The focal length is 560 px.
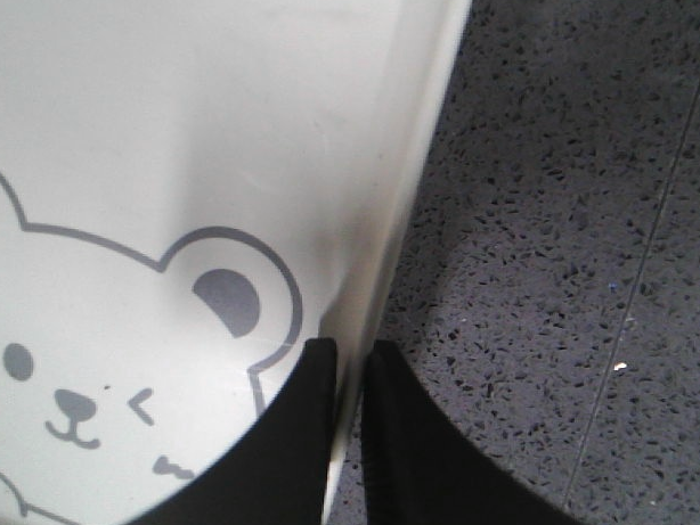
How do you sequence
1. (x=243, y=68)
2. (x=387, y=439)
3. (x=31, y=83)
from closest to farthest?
1. (x=387, y=439)
2. (x=243, y=68)
3. (x=31, y=83)

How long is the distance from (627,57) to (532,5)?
3.3cm

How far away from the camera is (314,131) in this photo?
0.489 feet

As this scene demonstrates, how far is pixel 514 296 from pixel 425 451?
4.51 inches

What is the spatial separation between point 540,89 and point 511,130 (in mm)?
15

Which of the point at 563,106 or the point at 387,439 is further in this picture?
the point at 563,106

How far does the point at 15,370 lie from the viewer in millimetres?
179

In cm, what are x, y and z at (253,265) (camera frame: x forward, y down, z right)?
(15.8, 0.1, -2.7)

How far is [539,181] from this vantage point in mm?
179

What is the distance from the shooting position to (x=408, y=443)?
7.9cm

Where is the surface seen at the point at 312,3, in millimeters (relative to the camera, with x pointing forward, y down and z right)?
(114, -53, -7)

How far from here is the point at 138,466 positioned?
169 millimetres

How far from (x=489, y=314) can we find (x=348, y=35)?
0.340 feet

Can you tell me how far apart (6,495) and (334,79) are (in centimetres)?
18.2

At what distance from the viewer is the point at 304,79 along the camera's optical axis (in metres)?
0.12

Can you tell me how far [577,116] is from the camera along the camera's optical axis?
0.18m

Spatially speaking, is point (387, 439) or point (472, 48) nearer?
point (387, 439)

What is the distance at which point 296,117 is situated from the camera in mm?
154

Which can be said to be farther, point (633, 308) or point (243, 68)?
point (633, 308)

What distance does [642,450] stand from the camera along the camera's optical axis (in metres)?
0.18

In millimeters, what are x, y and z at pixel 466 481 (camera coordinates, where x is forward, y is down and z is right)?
(70, 26, 14)

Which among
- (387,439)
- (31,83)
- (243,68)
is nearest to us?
(387,439)

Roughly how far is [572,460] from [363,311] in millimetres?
101
